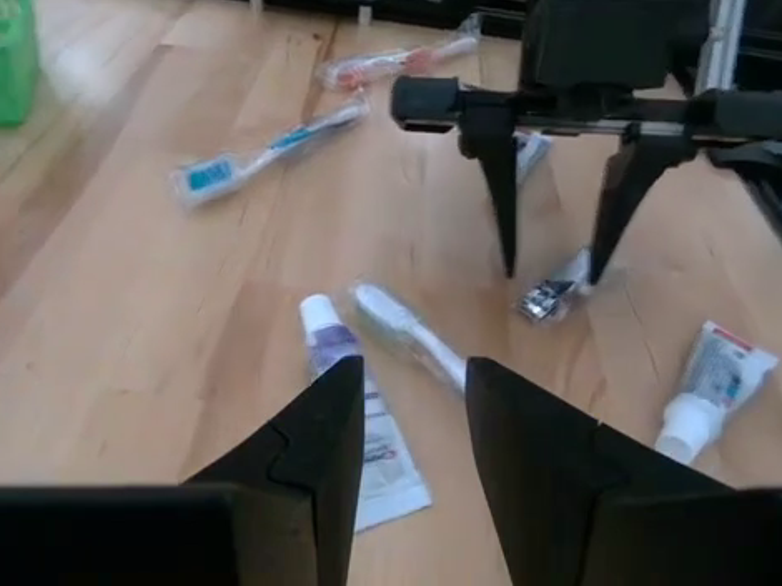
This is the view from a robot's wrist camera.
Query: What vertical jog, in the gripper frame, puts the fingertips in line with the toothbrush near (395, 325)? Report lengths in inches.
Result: It's 1.8 in down in the gripper's frame.
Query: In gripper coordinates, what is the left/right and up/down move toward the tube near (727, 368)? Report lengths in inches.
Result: Move the gripper 6.5 in to the right and 2.7 in down.
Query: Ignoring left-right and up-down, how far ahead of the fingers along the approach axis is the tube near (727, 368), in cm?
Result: Estimated 13.7 cm.
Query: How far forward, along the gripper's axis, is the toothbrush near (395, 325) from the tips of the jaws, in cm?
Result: 13.5 cm ahead.
